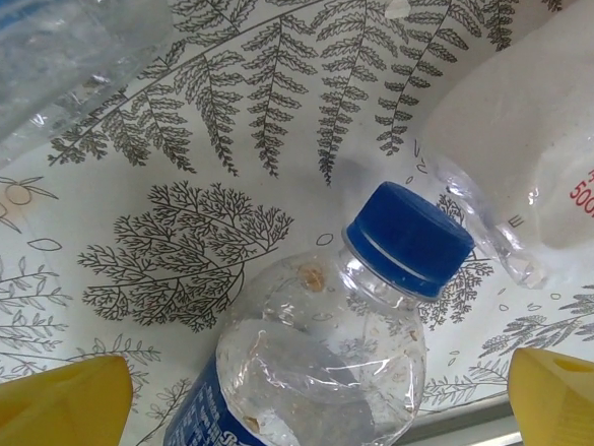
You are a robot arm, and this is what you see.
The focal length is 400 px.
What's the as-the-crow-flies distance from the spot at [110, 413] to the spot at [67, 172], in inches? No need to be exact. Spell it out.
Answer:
three inches
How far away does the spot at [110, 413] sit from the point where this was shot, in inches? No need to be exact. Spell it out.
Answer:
three inches
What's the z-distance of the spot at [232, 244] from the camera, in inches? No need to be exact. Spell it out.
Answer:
five inches
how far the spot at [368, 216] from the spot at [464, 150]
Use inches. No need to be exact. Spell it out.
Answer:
one inch
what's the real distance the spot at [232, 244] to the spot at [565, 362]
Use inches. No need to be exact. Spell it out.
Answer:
four inches
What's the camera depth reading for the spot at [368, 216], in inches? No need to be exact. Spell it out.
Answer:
four inches
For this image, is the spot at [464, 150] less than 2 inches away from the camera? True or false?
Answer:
false
